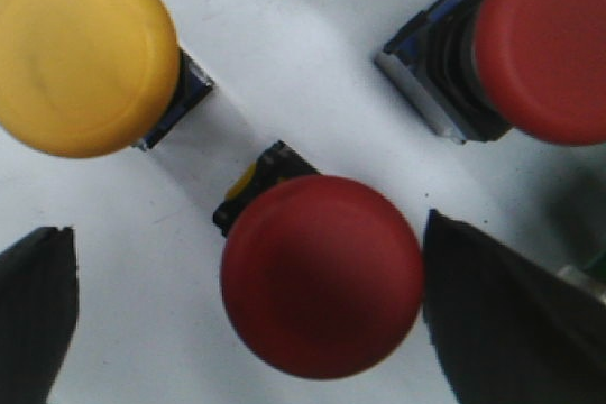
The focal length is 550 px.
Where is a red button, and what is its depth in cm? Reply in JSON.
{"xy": [322, 271], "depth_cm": 10.1}
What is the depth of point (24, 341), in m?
0.090
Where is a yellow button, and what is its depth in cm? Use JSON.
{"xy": [75, 51], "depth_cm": 10.0}
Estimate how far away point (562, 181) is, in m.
0.175
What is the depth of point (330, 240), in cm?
10.1
